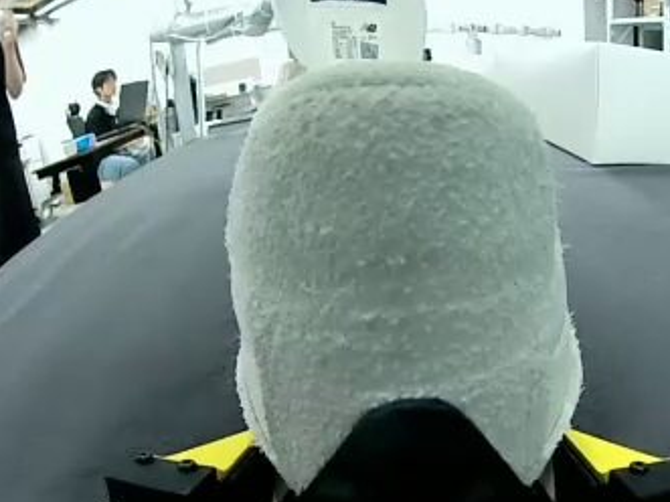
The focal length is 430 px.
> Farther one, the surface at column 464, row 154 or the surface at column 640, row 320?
Checking the surface at column 464, row 154 against the surface at column 640, row 320, the farther from the camera turns out to be the surface at column 640, row 320.
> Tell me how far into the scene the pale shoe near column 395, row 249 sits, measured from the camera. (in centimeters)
The pale shoe near column 395, row 249 appears at a camera distance of 6.3 cm.
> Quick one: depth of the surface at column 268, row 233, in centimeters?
Measured from the camera, the surface at column 268, row 233 is 6.7 cm away.
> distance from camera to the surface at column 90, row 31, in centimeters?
From the lens, the surface at column 90, row 31 is about 420.4 cm away.
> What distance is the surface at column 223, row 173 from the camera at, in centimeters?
In camera coordinates, the surface at column 223, row 173 has a depth of 55.6 cm.
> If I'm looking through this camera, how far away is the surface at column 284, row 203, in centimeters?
The depth of the surface at column 284, row 203 is 6.5 cm.
